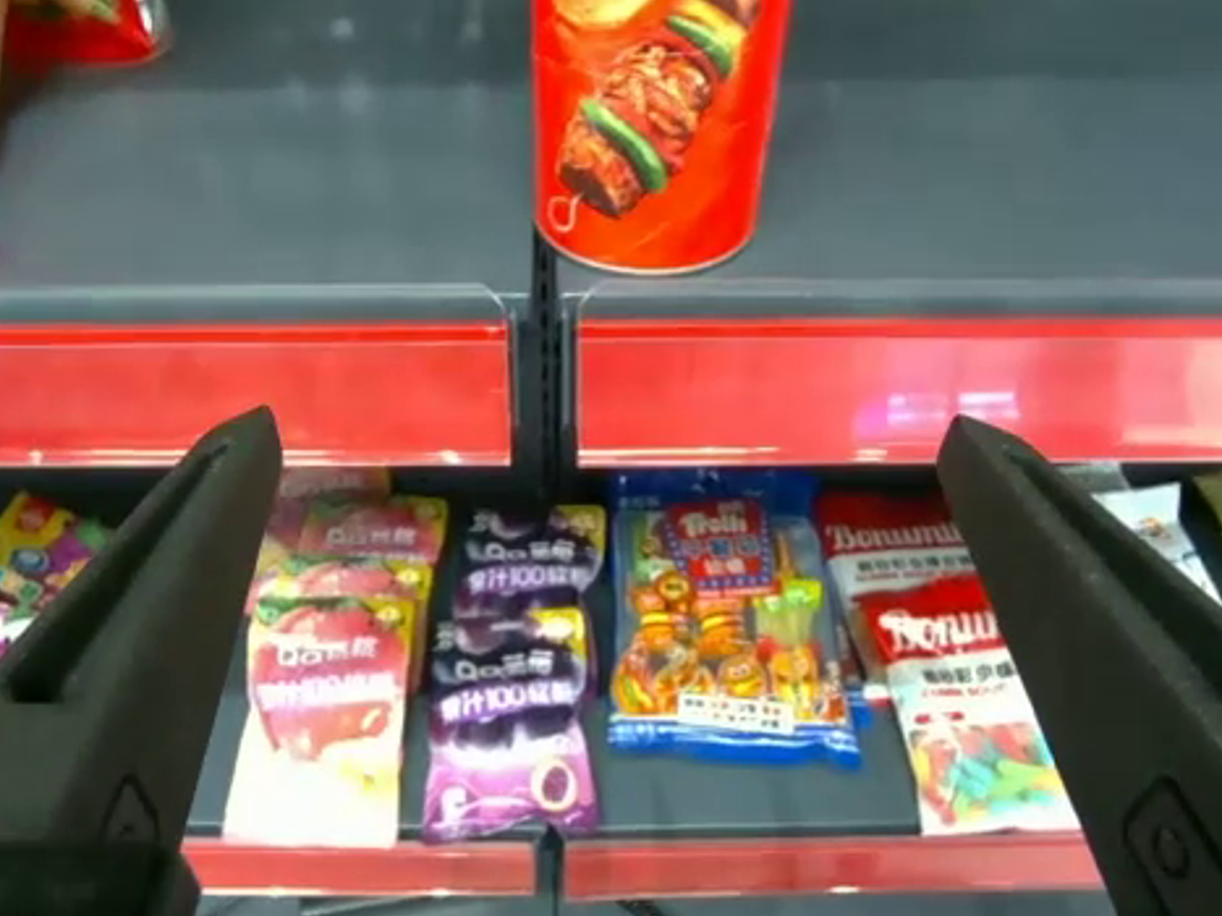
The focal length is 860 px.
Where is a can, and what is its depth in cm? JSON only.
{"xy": [660, 64], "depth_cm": 19.5}
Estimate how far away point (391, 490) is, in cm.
68.3
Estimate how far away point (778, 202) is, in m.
0.251
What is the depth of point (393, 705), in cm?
54.6
